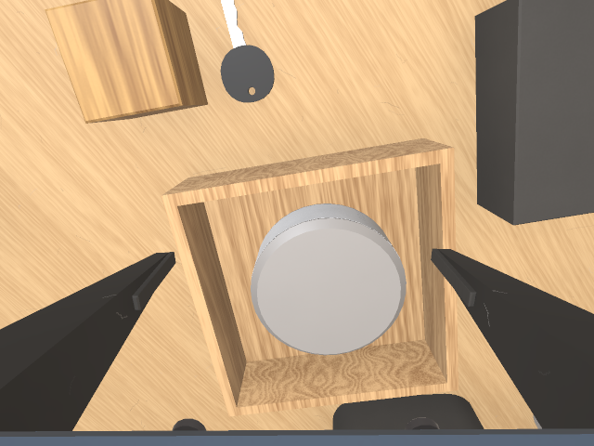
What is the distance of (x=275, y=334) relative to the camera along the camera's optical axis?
7.62 inches

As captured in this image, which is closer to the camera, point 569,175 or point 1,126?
point 569,175

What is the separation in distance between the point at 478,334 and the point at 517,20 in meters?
0.19

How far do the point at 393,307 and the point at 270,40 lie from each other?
0.15m

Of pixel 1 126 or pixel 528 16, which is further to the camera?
pixel 1 126

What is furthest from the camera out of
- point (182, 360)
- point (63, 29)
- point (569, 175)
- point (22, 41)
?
point (182, 360)

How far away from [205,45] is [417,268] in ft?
0.58

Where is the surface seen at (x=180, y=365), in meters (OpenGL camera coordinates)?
(-0.084, -0.103, -0.250)

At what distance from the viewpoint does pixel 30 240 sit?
219 mm

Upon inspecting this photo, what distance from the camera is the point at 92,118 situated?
0.493ft

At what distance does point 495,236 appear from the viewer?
212mm

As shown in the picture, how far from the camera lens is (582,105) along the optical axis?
0.492ft

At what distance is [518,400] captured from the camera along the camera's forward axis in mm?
255

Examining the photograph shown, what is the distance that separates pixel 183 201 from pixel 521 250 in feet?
0.67

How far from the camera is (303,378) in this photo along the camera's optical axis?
0.22 m

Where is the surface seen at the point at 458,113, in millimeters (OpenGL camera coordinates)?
(89, 60, -189)

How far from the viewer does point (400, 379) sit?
0.677 feet

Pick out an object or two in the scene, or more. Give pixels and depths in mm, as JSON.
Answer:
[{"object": "can", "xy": [328, 281], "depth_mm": 182}, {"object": "tray", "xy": [237, 240], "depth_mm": 213}, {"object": "box", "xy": [535, 109], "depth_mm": 151}, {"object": "block", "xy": [128, 58], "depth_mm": 142}, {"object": "key", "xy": [244, 63], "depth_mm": 179}]
